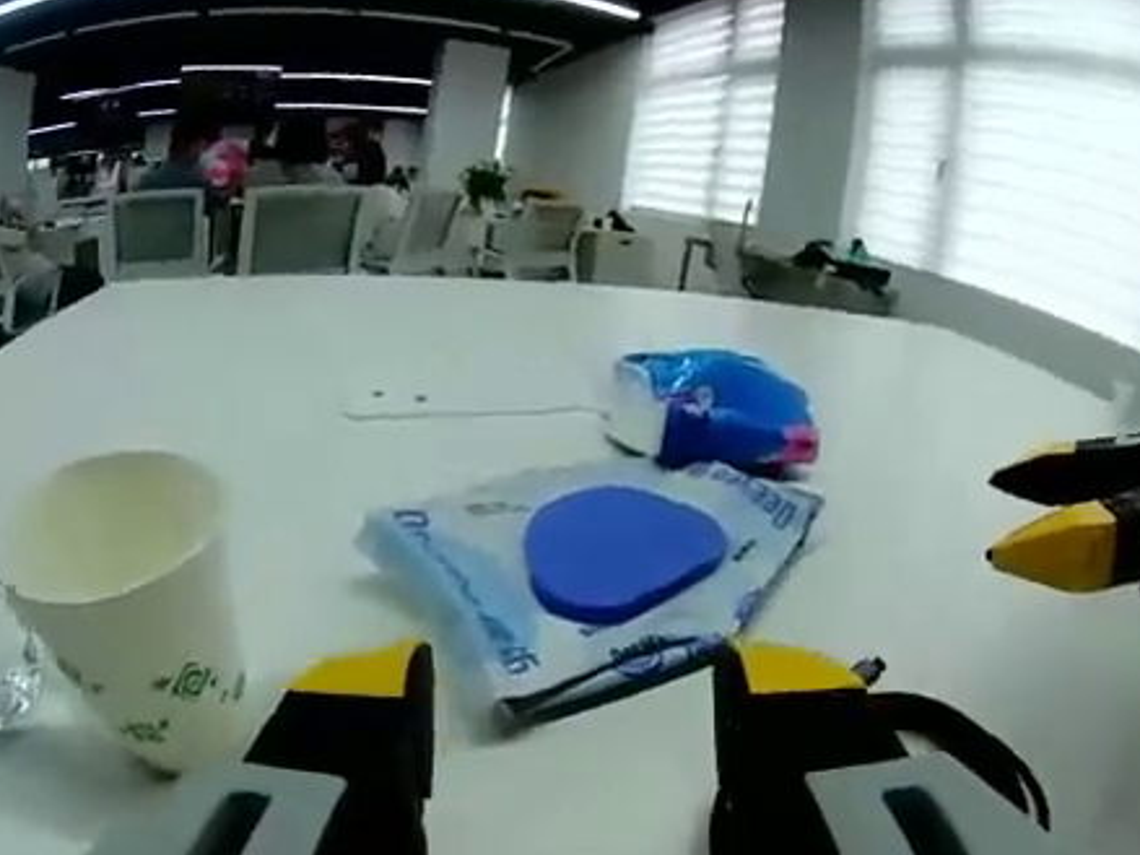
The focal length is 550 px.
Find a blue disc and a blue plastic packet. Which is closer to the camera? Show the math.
Blue disc: at (611, 552), depth ≈ 24.4 cm
Blue plastic packet: at (692, 406), depth ≈ 35.2 cm
Comparison: 24.4 < 35.2
Closer to the camera: blue disc
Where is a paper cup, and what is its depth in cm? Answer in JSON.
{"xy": [138, 513], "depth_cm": 12.2}
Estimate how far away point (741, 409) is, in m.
0.374
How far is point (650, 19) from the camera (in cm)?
436.7
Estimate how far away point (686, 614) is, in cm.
22.0
